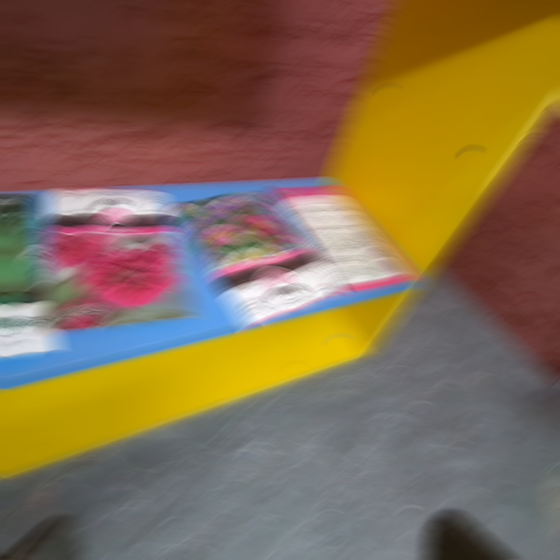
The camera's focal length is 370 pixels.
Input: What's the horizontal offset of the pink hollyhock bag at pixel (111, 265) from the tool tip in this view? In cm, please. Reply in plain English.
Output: For the pink hollyhock bag at pixel (111, 265): 12.2 cm to the left.
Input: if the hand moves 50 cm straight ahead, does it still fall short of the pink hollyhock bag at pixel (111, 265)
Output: no
